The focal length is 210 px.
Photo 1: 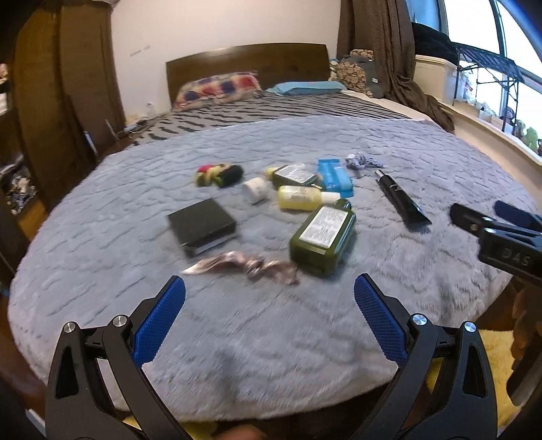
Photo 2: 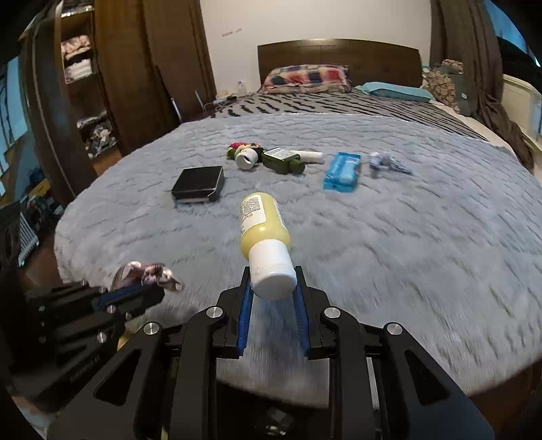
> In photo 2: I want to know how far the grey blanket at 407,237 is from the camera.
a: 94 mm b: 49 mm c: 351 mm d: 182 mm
d
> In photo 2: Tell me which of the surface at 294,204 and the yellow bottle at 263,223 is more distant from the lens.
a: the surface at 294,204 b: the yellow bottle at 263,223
a
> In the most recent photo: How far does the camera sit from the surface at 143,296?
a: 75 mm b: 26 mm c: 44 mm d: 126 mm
d
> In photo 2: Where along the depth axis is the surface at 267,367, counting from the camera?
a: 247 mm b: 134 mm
b
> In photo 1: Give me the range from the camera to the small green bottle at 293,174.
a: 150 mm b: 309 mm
b
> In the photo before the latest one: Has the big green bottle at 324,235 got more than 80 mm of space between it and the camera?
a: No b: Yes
b
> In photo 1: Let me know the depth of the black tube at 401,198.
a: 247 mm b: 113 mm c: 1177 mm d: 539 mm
a
